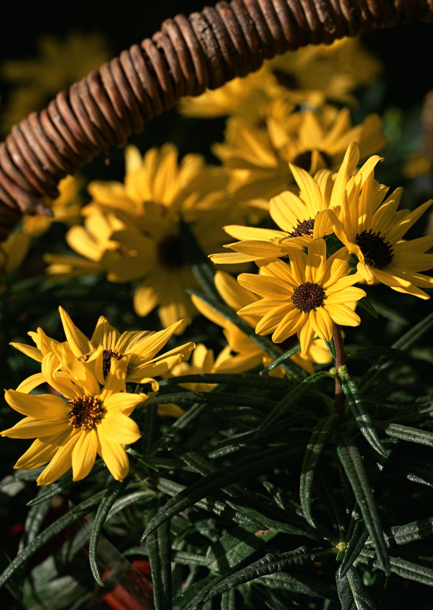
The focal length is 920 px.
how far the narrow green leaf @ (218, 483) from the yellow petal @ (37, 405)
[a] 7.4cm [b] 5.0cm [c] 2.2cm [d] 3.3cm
a
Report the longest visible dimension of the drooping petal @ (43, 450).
2.5cm
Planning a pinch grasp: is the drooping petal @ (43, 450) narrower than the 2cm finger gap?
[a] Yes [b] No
a
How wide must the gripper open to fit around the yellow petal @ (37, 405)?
0.9cm
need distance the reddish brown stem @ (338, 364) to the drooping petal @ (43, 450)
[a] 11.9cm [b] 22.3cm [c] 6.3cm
a
